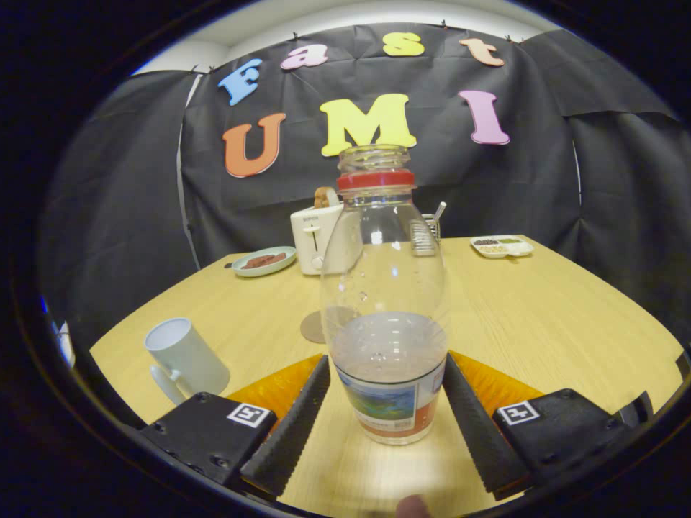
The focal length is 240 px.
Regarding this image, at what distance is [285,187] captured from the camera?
0.887m

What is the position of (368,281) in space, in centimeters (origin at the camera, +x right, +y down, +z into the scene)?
(0.9, 1.1, 9.7)

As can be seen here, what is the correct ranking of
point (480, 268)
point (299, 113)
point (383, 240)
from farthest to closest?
point (299, 113) → point (480, 268) → point (383, 240)

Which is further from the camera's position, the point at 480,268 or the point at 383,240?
the point at 480,268

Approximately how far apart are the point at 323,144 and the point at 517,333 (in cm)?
90.2

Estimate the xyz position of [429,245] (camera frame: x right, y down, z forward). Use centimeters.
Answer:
(3.7, -0.7, 9.9)

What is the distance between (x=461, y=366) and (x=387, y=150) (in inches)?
5.43

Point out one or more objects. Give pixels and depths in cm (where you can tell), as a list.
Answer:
- white toaster (318, 239): 50.8 cm
- clear plastic bottle (385, 302)
- wooden table (549, 324): 22.4 cm
- white mug (185, 357)
- round brown coaster (315, 325): 35.4 cm
- white snack tray (502, 247): 49.5 cm

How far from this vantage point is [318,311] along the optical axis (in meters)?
0.395

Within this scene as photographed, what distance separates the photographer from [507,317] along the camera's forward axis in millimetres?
271

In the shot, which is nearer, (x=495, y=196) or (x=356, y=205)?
(x=356, y=205)

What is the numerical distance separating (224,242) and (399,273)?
1.168 metres

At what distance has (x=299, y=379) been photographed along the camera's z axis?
0.114 metres

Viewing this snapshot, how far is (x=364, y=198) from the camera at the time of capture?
0.332ft

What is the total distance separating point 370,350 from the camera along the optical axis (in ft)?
0.322

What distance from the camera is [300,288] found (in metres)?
0.500

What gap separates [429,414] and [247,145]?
117.4cm

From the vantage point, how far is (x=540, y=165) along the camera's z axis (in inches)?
23.73
